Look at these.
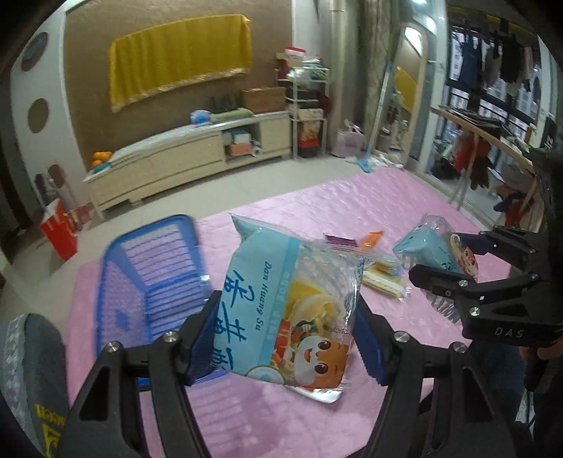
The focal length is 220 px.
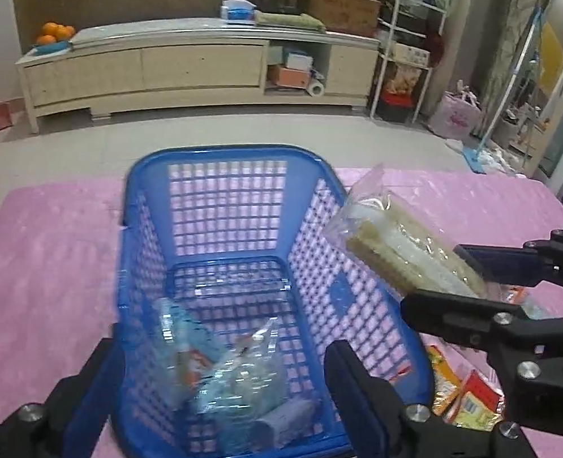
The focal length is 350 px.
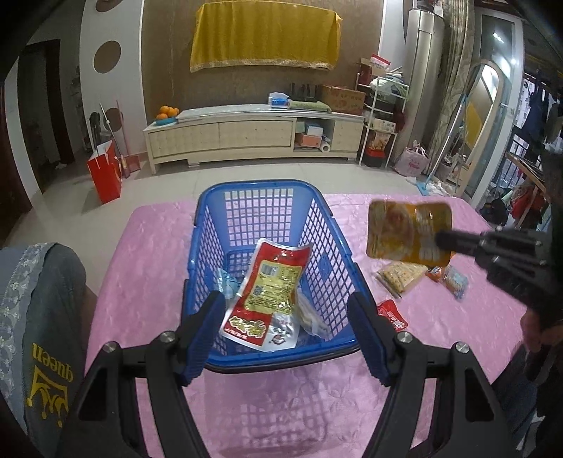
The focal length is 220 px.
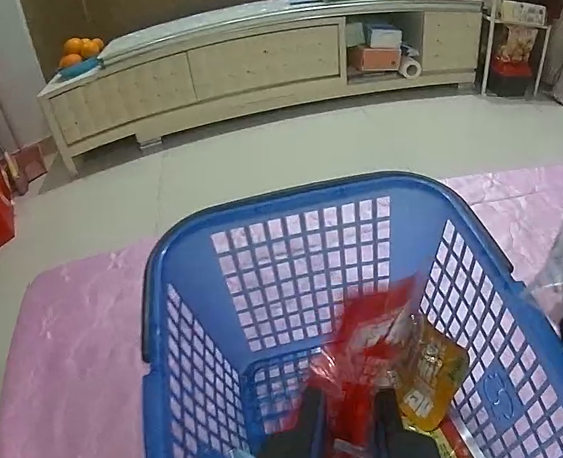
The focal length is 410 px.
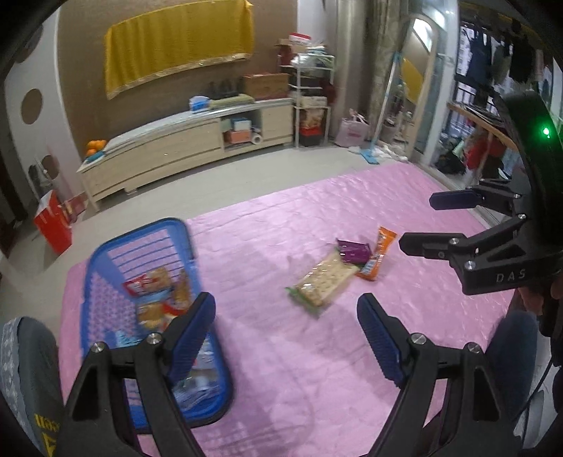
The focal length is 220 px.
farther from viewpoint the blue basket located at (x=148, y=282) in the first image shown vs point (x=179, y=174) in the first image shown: Point (x=179, y=174) in the first image shown.
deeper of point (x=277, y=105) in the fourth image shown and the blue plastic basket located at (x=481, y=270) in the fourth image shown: Point (x=277, y=105) in the fourth image shown.
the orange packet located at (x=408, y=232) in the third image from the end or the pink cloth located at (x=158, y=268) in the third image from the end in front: The orange packet.
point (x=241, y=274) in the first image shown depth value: 0.09 m.
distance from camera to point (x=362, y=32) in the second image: 1.46 m.
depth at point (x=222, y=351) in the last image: 0.27 m.
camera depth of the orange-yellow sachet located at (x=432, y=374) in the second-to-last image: 0.21 m.
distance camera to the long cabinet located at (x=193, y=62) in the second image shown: 1.31 m.
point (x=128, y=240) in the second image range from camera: 0.21 m.
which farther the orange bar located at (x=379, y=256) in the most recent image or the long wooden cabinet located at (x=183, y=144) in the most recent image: The long wooden cabinet.
